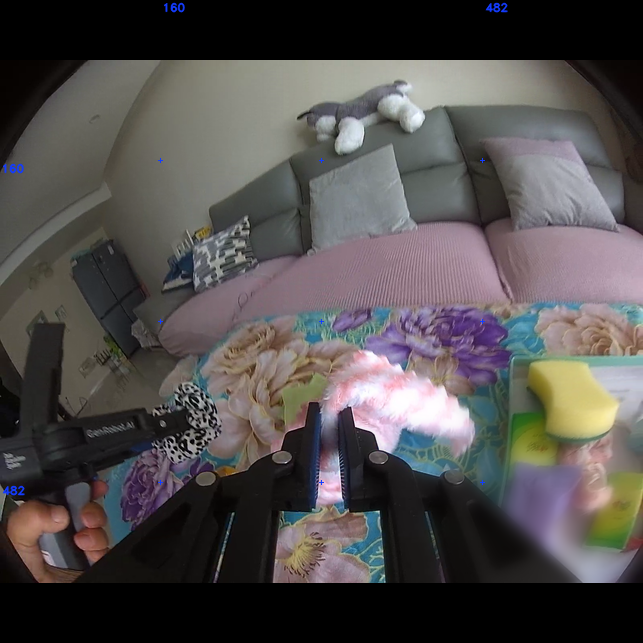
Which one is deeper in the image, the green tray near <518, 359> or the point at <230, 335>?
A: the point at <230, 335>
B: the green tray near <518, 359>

A

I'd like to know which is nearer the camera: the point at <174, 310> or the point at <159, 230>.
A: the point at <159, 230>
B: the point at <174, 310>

B

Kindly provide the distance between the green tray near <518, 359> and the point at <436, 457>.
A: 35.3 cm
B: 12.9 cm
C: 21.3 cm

B

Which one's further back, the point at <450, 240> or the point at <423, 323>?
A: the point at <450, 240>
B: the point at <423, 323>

A

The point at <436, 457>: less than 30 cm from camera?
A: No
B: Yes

B

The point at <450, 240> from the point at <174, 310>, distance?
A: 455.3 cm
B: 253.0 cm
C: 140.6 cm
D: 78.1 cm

C

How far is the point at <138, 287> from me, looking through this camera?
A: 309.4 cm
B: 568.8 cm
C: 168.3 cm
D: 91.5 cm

A

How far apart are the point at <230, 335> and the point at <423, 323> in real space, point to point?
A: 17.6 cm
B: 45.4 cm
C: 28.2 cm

B

